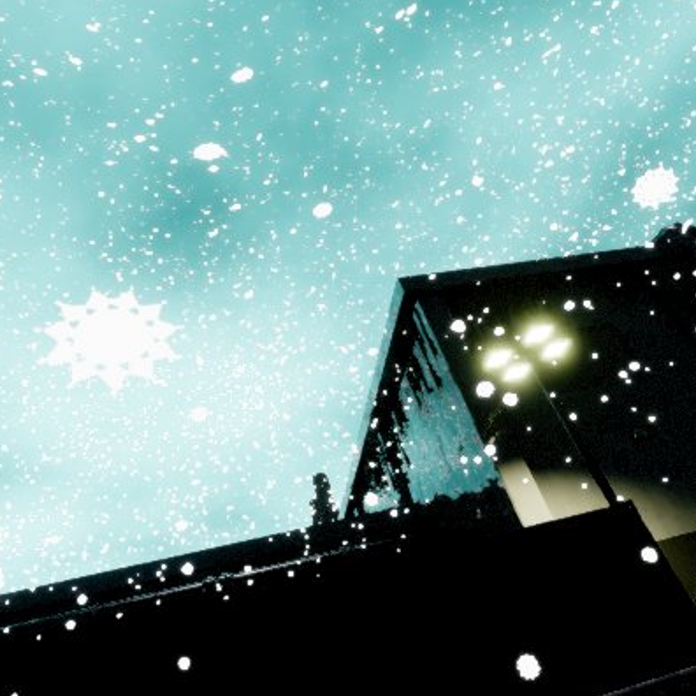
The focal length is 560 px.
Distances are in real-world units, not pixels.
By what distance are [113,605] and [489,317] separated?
18342 mm

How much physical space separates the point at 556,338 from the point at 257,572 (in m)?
15.3

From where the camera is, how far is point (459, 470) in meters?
21.4

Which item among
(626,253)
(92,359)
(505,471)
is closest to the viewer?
(92,359)

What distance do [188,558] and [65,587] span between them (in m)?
4.87

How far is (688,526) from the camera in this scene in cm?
1756

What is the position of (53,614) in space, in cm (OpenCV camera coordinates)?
(-1176, 1057, 2257)

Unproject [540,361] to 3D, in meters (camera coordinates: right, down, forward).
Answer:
(7.04, 0.44, 21.02)

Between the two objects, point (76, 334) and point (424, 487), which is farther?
point (424, 487)

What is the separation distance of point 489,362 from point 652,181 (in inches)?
563

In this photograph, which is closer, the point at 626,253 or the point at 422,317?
the point at 422,317

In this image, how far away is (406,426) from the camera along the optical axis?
26.3 m

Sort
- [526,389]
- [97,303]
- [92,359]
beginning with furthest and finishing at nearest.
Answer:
[526,389] → [97,303] → [92,359]

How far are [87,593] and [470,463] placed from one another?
632 inches

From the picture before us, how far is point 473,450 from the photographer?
1882 centimetres

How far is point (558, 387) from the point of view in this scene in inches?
802

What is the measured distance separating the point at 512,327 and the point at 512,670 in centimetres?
1559

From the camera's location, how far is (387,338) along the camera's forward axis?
23.5 metres

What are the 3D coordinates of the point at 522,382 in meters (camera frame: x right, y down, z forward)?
(6.14, 1.16, 20.18)

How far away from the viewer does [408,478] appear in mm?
27367

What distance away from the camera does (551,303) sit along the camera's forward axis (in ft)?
74.6

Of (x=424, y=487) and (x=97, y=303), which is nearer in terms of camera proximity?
(x=97, y=303)

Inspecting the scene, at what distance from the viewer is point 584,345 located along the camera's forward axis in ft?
71.3
